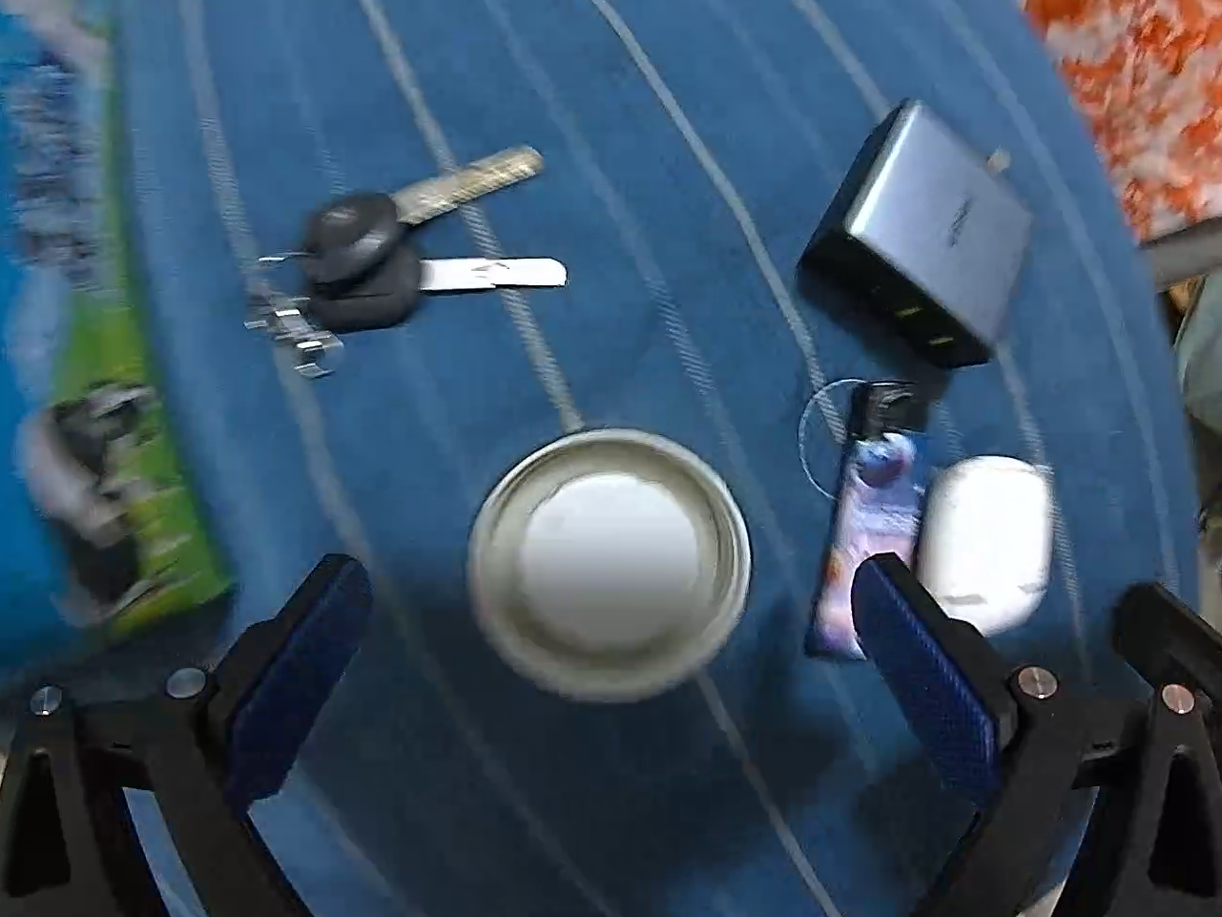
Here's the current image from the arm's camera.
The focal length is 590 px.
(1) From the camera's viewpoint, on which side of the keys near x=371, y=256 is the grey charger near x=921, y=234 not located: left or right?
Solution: left
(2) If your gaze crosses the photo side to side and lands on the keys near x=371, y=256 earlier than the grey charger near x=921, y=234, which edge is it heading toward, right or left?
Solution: right
